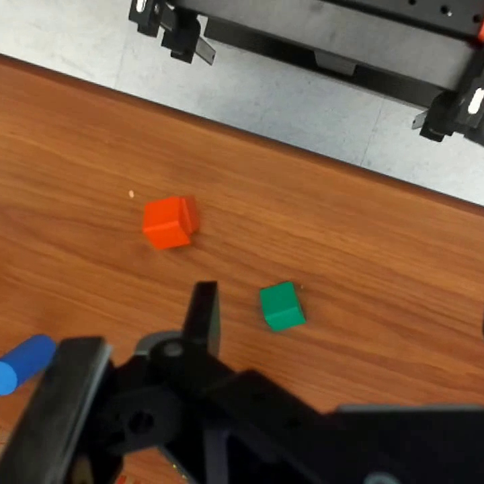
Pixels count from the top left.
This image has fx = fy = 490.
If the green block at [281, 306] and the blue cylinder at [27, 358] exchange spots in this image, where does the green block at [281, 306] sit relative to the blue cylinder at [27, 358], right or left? left
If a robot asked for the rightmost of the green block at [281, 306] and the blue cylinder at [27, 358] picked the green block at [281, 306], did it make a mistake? no
